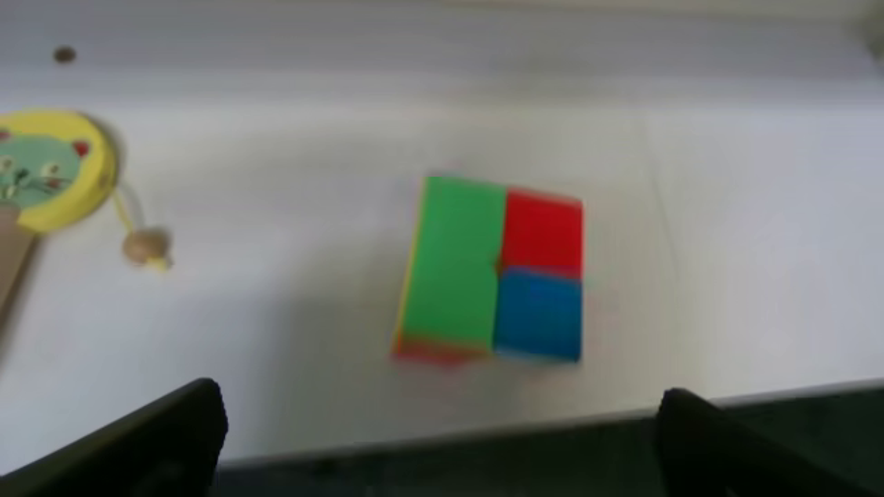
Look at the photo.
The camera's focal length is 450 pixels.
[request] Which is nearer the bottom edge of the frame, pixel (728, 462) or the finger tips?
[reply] Pixel (728, 462) is closer to the bottom edge than the finger tips.
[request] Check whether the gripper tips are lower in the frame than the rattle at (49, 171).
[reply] Yes.
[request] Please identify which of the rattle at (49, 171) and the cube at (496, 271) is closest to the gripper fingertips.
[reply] Weighing the rattle at (49, 171) against the cube at (496, 271), the one closer to the hand is the cube.
